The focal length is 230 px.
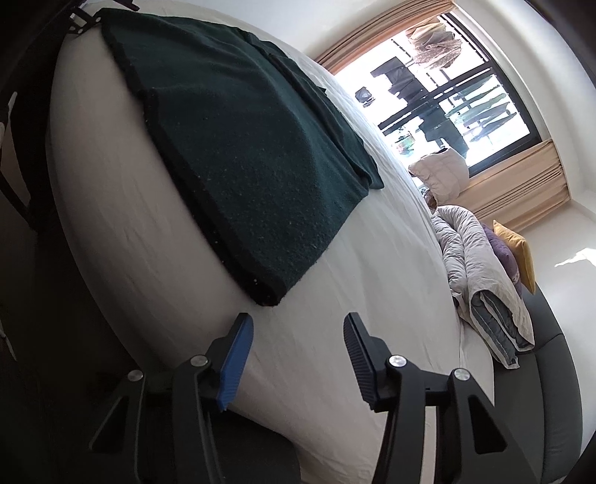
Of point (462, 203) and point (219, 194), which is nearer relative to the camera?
point (219, 194)

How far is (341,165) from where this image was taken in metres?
0.340

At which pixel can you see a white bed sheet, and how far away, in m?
[335, 357], 0.174 m

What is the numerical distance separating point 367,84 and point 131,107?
403.0cm

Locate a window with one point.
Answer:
(447, 93)

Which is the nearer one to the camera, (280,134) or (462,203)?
(280,134)

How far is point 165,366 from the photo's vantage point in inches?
3.49

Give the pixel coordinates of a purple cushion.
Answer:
(501, 250)

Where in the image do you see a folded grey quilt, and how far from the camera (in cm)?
(480, 283), 75.1 cm

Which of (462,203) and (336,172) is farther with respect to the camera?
(462,203)

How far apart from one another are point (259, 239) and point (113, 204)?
0.327 ft

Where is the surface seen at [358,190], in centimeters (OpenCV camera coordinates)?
(9.4, -10.8, 34.3)

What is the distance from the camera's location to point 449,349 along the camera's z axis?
0.555 meters

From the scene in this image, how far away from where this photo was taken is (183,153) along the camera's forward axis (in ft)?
0.434

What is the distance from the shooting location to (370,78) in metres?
2.727

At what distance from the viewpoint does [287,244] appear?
0.580ft

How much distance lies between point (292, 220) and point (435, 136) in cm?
348.3

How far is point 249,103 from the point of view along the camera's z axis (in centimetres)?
21.2

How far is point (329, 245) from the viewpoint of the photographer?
226 millimetres

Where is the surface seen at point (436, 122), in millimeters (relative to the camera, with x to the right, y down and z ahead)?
(1916, -1907, 2341)

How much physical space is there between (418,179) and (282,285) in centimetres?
252.7
